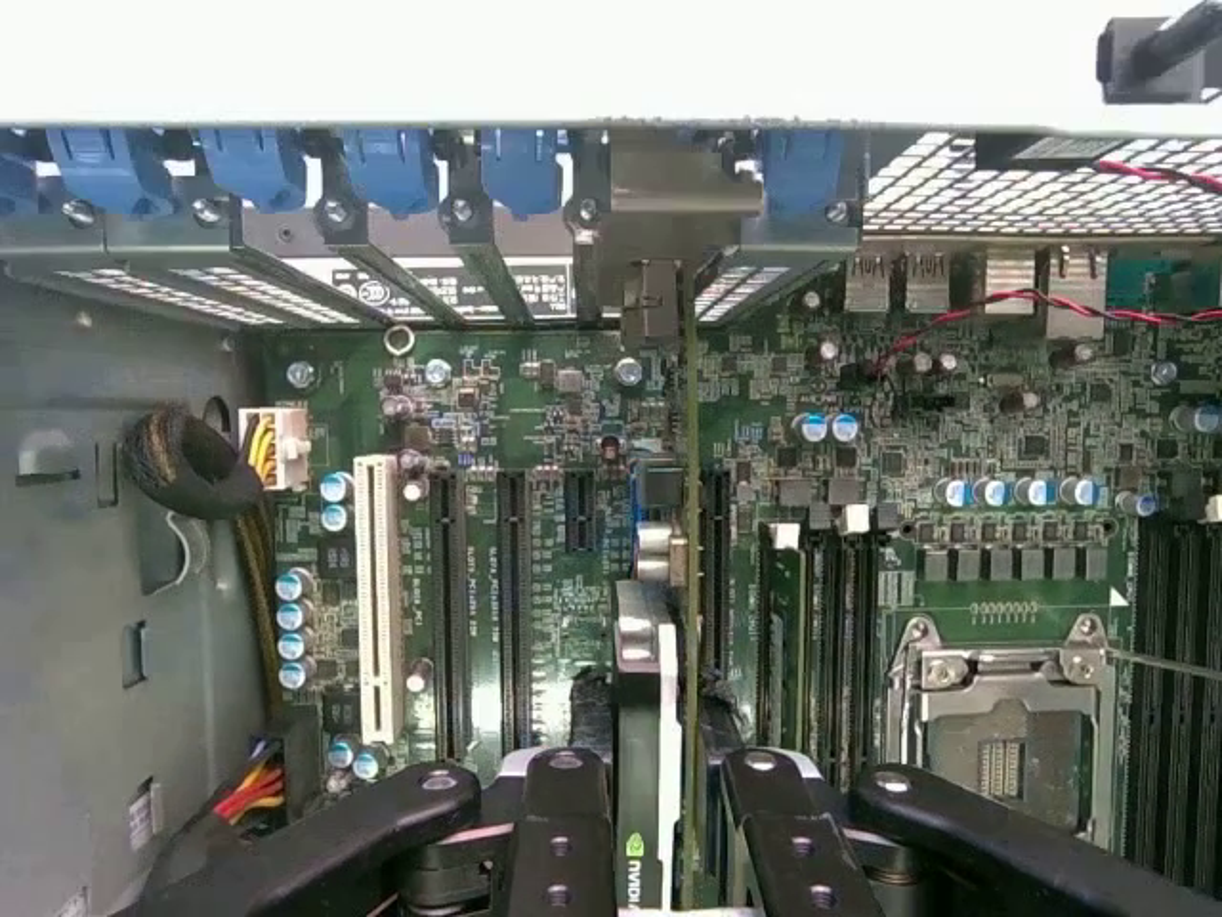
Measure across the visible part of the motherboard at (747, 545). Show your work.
True size ~ 28.3 cm
Edges: (276, 509), (1139, 575)
Size in the image = sqrt((1139 - 276)**2 + (575 - 509)**2) = 866 px
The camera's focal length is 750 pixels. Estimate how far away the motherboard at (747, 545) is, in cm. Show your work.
Distance = focal length * true size / size in the image = 750 * 28.3 / 866 = 24.5 cm
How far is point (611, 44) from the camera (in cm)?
8.2
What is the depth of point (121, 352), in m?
0.174
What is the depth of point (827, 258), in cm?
13.5
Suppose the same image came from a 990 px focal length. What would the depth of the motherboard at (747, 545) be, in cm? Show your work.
Distance = focal length * true size / size in the image = 990 * 28.3 / 866 = 32.4 cm
